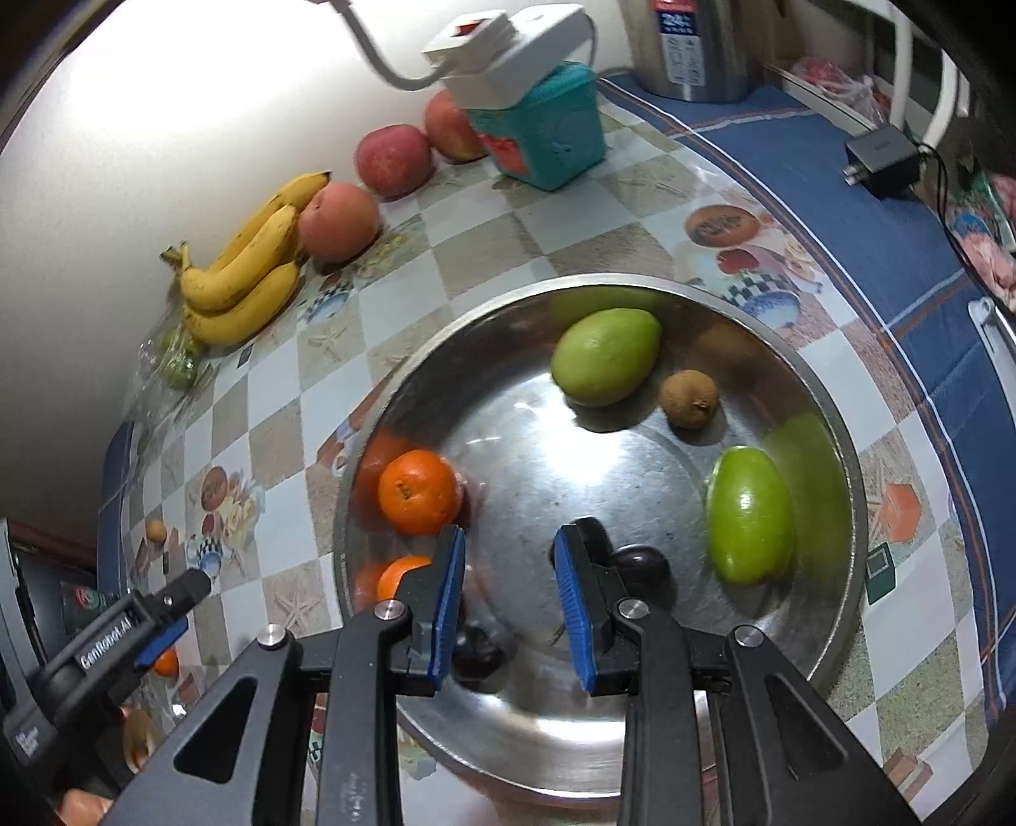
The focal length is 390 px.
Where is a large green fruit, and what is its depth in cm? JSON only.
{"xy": [608, 351], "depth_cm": 15.8}
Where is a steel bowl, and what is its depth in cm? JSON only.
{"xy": [538, 462], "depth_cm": 18.7}
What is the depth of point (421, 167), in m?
0.288
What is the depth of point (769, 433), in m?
0.146
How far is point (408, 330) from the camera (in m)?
0.243
